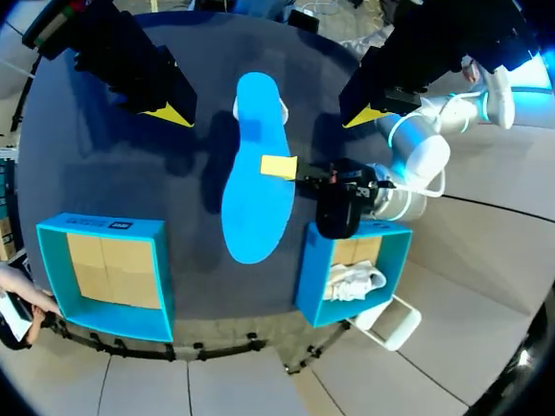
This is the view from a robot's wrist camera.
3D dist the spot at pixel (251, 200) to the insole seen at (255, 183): 2.1 centimeters.
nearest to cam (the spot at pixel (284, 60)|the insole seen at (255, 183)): The insole seen at (255, 183).
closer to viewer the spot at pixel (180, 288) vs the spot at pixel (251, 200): The spot at pixel (251, 200).
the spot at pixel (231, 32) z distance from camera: 40.9 centimeters.
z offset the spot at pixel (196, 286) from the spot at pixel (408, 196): 21.5 centimeters.
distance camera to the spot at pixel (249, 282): 58.3 centimeters.
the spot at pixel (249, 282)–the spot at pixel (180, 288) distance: 21.1 centimeters.
